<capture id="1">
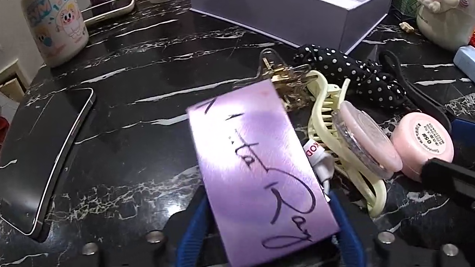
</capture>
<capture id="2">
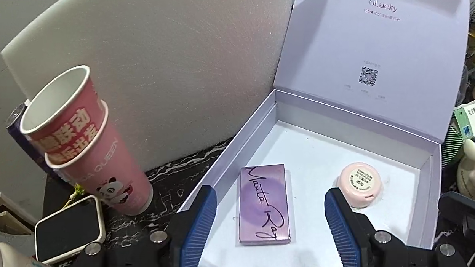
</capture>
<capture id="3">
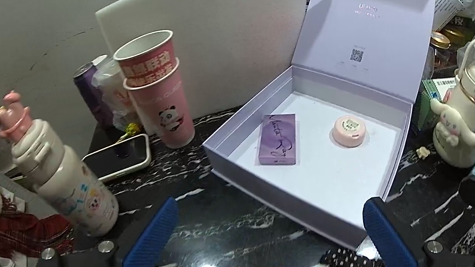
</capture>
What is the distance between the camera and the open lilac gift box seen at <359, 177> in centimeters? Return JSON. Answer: {"value_cm": 29.5}
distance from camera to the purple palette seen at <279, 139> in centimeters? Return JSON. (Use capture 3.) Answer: {"value_cm": 33.4}
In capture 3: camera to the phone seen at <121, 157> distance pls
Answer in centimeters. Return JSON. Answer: {"value_cm": 33.8}
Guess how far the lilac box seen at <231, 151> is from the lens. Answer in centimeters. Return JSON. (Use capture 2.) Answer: {"value_cm": 24.9}
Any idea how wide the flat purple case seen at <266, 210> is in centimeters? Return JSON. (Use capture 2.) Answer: {"value_cm": 5.3}
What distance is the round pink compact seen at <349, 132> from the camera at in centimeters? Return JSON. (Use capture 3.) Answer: {"value_cm": 32.4}
